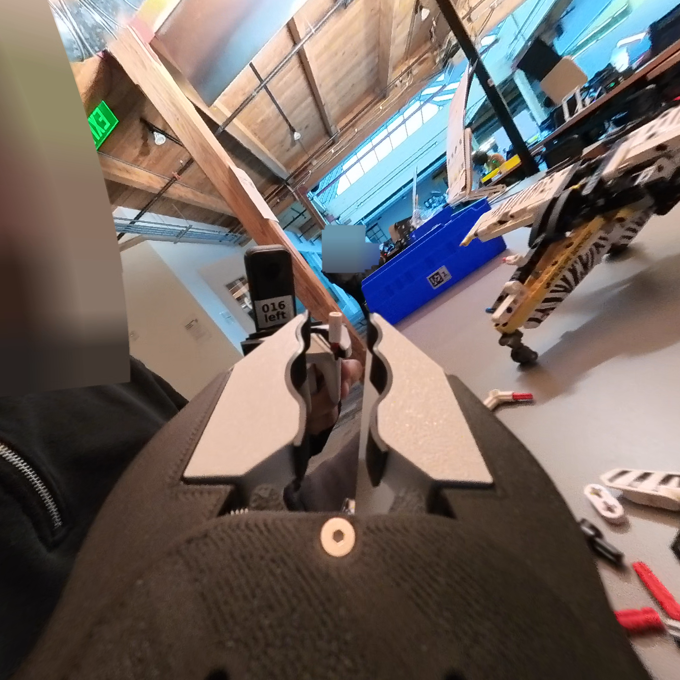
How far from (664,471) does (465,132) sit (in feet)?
4.431

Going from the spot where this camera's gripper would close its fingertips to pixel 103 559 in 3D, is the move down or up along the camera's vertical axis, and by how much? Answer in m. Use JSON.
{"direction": "down", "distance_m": 0.053}

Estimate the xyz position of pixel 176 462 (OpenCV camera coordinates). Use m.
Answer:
(-0.038, 0.028, 0.066)

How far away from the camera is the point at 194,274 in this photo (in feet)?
14.443

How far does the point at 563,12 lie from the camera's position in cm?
465.1

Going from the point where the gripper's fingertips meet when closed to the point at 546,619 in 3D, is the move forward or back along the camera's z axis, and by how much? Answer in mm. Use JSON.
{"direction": "back", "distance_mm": 111}

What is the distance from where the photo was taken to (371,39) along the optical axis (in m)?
4.232

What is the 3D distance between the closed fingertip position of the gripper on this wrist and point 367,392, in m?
0.243

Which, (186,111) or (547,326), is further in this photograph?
(186,111)

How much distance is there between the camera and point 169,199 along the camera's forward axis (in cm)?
432.3

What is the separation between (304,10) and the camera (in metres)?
3.060

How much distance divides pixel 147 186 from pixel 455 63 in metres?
5.492

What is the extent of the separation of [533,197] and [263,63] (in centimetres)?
458.6

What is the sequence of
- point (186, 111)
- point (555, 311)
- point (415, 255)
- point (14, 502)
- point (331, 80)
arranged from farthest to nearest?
point (331, 80) > point (186, 111) > point (415, 255) > point (555, 311) > point (14, 502)

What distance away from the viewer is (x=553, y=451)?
15.1 cm

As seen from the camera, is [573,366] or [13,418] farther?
[13,418]

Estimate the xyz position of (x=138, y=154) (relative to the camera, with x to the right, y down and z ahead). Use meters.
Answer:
(-2.412, -2.221, 3.417)

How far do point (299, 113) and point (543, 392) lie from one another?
5879mm

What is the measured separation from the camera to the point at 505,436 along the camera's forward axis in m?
0.073

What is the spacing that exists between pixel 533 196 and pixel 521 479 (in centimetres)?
29.8

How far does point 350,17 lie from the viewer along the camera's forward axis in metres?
3.612

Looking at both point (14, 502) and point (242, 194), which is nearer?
point (14, 502)

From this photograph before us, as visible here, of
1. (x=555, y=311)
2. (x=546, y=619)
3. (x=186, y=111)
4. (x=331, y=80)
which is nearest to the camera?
(x=546, y=619)

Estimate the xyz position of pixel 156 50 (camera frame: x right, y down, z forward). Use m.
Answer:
(-1.340, -2.108, 2.078)

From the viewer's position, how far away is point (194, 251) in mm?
4723

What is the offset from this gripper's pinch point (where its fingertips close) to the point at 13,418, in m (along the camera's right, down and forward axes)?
(-0.242, 0.072, 0.058)

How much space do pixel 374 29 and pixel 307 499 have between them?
6002 millimetres
